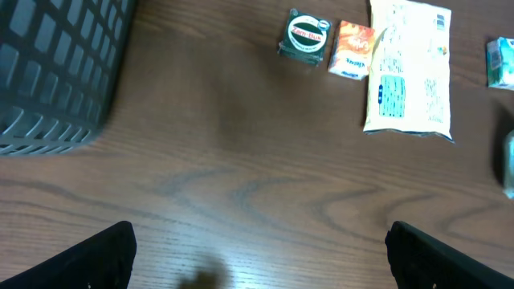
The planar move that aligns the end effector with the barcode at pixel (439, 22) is 264 mm to the right and 67 mm up.
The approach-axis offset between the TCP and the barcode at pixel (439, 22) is 347 mm.
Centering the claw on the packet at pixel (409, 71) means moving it 212 mm to the right and 5 mm up.
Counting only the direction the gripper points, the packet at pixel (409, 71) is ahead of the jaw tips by 301 mm.
